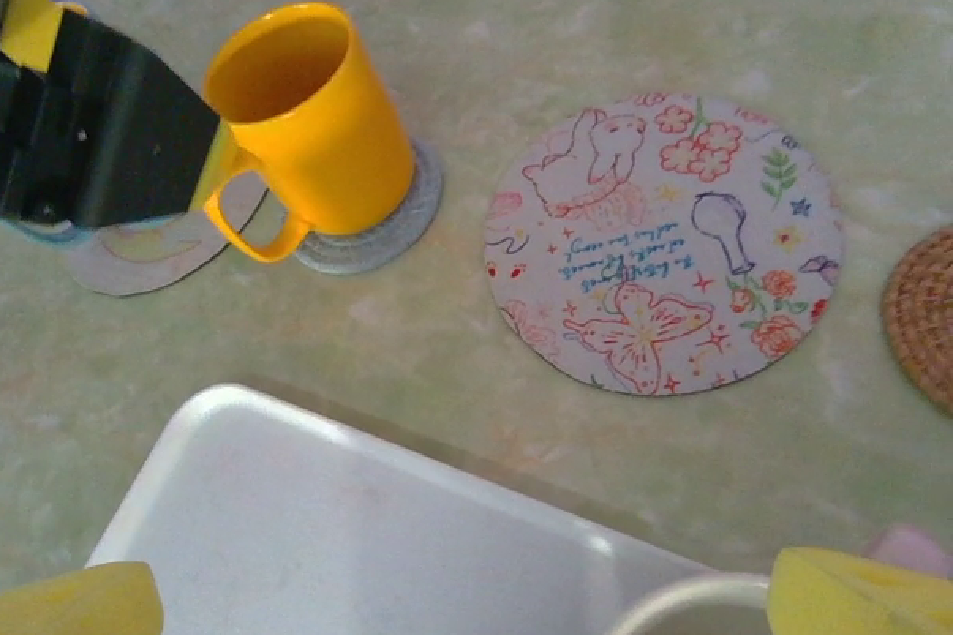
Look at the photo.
the location of the yellow cup near <294, 89> relative to the white tray near <346, 578>, in camera left/right, up/down, forward/back: 1 inch left, 10 inches up and 2 inches forward
Vertical direction in the photo, the white tray near <346, 578> to the grey coaster near <364, 251>: up.
Relative to the gripper, the grey coaster near <364, 251> is on the left.
